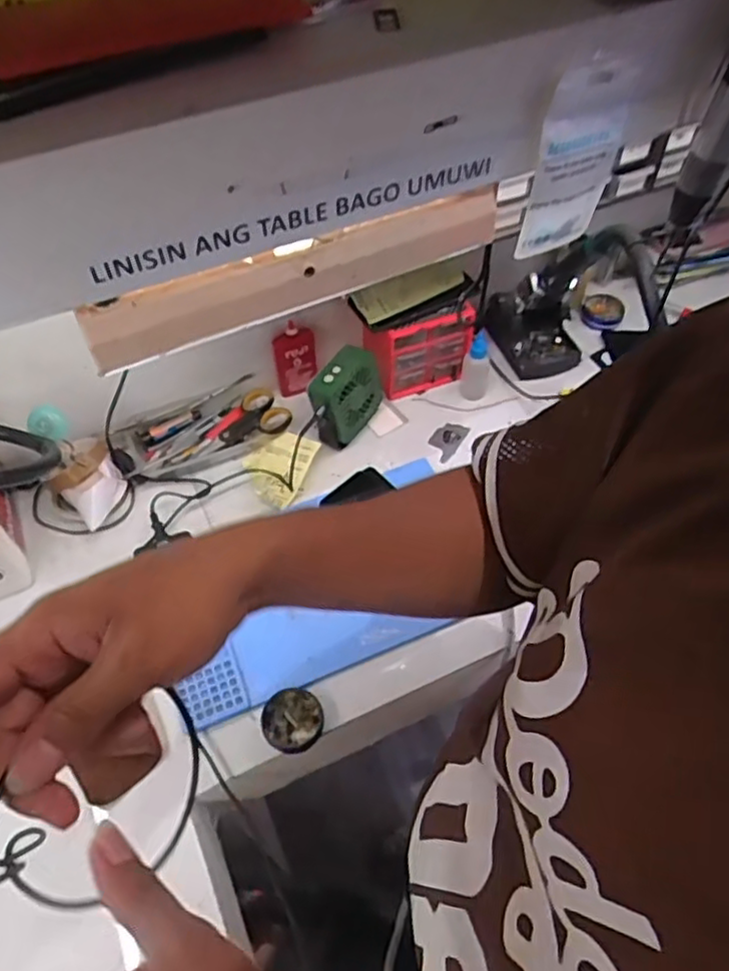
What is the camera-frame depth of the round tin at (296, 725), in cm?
69.5
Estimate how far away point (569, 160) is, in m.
0.503
